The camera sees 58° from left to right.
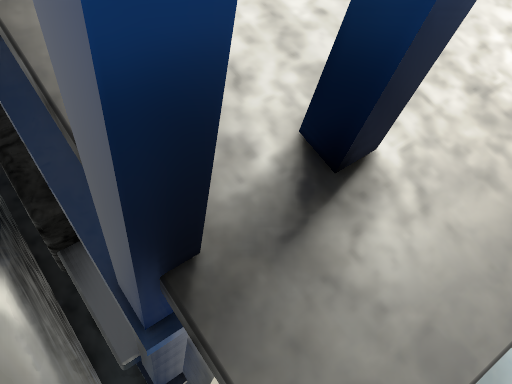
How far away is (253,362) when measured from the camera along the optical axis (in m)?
0.363

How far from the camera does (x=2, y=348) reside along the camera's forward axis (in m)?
0.284

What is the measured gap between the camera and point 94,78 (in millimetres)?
167

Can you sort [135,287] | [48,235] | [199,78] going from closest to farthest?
[199,78]
[135,287]
[48,235]

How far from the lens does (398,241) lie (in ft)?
1.437

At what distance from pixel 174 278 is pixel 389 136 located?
27.6 centimetres

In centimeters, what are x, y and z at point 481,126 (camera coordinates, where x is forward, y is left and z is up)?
(53.1, -25.9, 7.5)

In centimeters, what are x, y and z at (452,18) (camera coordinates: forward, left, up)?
(32.8, -13.9, 12.3)

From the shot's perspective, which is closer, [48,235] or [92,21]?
[92,21]

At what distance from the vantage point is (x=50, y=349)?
0.505 metres

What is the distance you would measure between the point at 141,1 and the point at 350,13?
0.239 metres

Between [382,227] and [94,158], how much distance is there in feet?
0.947

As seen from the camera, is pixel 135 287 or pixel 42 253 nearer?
pixel 135 287

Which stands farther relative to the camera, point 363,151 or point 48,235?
point 48,235

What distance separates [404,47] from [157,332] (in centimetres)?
37.1

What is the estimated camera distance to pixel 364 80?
0.371m

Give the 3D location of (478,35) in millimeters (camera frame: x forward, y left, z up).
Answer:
(613, -295, 208)

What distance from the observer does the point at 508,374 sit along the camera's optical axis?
124.2 centimetres

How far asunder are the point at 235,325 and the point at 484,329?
22.1cm

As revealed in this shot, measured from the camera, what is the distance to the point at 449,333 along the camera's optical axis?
0.401 meters

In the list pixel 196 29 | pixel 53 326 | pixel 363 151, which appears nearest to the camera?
pixel 196 29

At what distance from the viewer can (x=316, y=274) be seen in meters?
0.408

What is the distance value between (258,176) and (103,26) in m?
0.306
